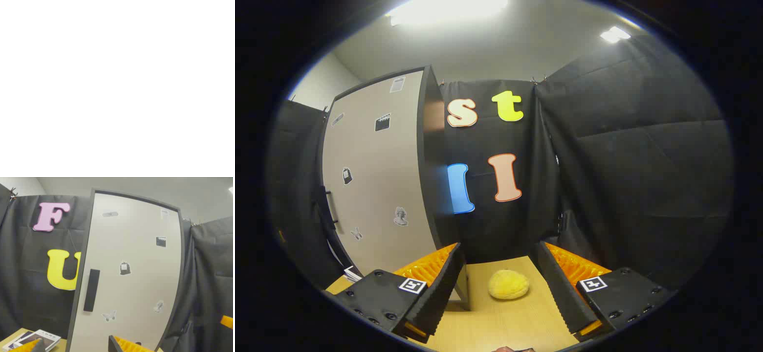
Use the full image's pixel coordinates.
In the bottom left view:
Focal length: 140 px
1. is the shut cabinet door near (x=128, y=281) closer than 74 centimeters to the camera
yes
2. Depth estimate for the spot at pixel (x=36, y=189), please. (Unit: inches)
approximately 59.2 inches
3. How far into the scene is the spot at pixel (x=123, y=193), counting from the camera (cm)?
approximately 48.1 centimeters
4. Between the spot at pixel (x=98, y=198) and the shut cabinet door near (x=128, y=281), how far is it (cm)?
approximately 36.7 centimeters
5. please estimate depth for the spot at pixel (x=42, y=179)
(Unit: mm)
approximately 1569 millimeters
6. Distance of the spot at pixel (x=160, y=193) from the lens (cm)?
approximately 172.4 centimeters
